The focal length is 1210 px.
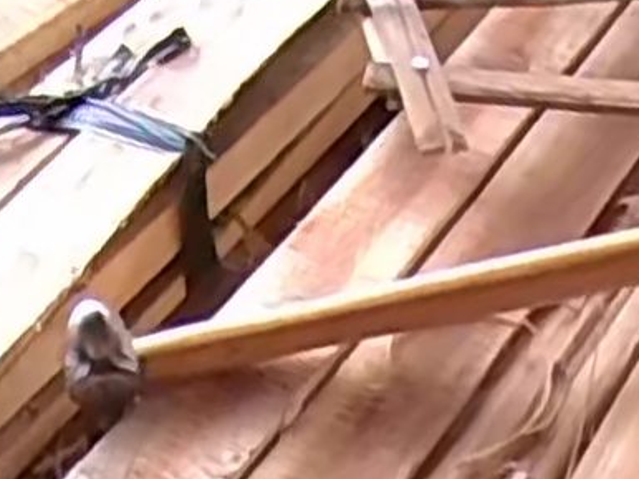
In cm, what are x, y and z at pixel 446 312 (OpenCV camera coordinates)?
(4.9, 2.9, 48.8)

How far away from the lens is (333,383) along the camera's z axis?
0.49 meters

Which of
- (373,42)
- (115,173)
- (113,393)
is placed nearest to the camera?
(113,393)

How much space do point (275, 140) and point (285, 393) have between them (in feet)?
0.55

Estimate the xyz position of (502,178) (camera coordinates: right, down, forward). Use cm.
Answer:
(8.4, -2.8, 57.0)

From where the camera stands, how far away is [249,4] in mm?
619

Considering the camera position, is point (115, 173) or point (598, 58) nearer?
point (115, 173)

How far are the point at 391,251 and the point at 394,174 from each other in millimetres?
44

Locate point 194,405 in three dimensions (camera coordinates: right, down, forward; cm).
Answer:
(-4.9, 6.5, 47.3)

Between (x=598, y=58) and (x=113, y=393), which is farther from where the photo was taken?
(x=598, y=58)

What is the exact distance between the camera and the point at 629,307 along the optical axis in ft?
1.72

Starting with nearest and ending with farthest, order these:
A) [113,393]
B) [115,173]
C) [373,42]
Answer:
[113,393] < [115,173] < [373,42]

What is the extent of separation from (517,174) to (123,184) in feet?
0.60

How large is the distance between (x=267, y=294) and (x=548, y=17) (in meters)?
0.22

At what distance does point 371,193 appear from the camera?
0.55m

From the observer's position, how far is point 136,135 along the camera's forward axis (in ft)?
1.77

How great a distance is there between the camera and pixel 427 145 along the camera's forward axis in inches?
20.84

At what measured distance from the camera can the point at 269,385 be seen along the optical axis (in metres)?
0.48

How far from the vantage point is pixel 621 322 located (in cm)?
52.2

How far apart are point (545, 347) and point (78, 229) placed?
0.654ft

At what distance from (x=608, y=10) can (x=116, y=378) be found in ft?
1.02

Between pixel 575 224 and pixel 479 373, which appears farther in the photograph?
pixel 575 224

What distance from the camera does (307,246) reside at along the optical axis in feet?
1.73
